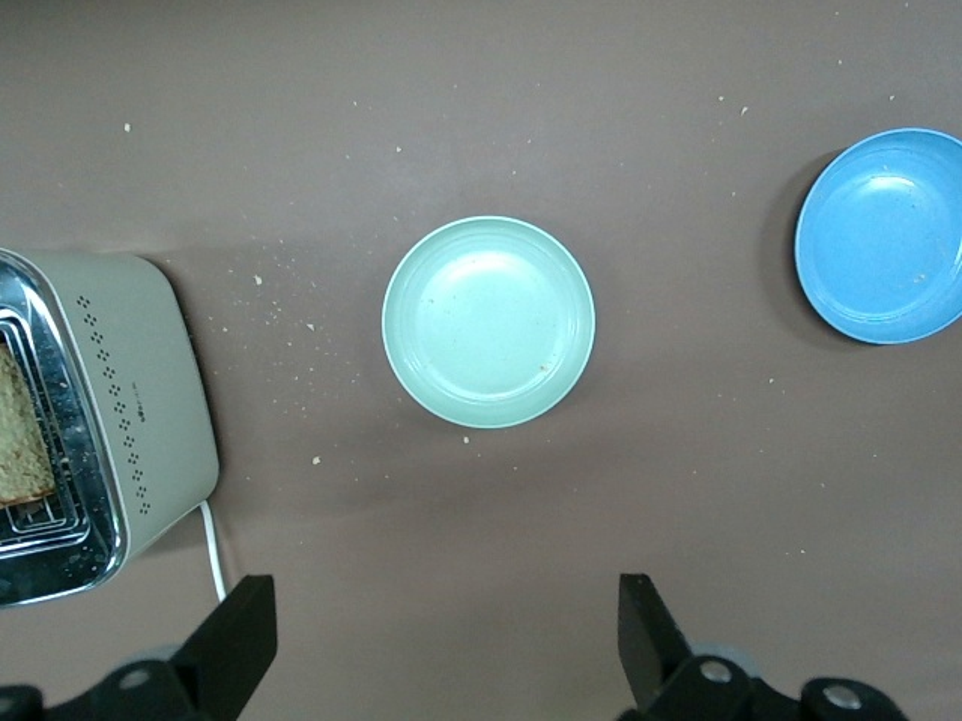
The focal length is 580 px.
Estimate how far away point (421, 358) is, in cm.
56.0
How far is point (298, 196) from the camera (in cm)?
53.9
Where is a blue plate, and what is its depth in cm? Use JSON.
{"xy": [884, 235], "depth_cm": 54.8}
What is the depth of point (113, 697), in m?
0.10
